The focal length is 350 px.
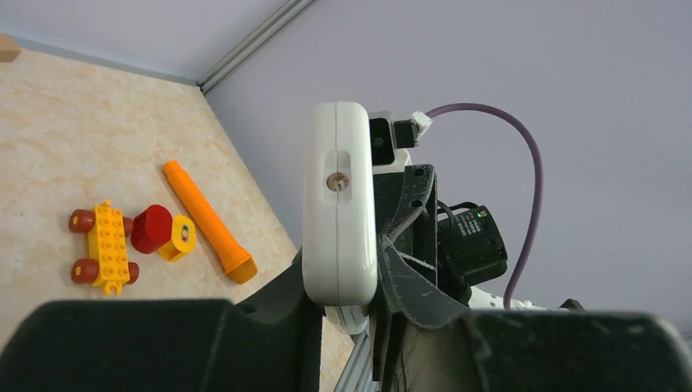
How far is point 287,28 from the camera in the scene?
0.811 m

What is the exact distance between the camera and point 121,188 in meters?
0.500

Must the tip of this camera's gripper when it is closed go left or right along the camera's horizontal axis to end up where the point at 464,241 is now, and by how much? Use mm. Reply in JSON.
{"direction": "right", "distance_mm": 101}

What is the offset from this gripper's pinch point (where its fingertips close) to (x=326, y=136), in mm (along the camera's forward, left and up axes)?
(-62, 6, 34)

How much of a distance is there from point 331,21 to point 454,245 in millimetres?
652

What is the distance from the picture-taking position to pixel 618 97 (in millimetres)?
665

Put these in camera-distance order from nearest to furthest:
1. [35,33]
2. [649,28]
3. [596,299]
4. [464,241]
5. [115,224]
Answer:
[464,241] → [115,224] → [35,33] → [649,28] → [596,299]

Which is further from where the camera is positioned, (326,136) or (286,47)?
(286,47)

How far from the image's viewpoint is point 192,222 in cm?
53.4

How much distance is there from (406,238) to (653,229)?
71.0 centimetres

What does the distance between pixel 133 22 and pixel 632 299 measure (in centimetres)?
107.7

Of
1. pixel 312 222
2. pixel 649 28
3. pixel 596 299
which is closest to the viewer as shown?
pixel 312 222

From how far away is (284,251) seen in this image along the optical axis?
768 millimetres

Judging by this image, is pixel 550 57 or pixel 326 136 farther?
pixel 550 57

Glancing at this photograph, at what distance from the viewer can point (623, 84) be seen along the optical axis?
660 millimetres

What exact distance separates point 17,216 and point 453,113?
2.330 feet

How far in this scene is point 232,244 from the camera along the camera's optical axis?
57.7 cm

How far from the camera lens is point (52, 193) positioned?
0.413 metres

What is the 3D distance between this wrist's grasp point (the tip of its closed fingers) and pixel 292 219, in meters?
0.711

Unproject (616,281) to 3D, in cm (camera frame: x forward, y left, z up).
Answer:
(71.5, -54.4, -17.5)

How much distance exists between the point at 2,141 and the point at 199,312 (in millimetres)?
531

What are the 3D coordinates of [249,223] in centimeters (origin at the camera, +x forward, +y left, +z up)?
(71.6, 20.8, -5.5)

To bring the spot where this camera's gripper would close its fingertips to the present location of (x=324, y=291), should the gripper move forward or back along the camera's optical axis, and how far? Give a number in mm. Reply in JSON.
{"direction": "back", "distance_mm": 70}

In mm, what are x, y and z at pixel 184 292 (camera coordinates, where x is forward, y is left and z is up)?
(495, 237, -136)

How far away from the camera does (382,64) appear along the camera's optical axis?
2.523 feet

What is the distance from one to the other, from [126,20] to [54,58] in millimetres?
127

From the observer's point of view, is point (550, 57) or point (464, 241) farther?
point (550, 57)
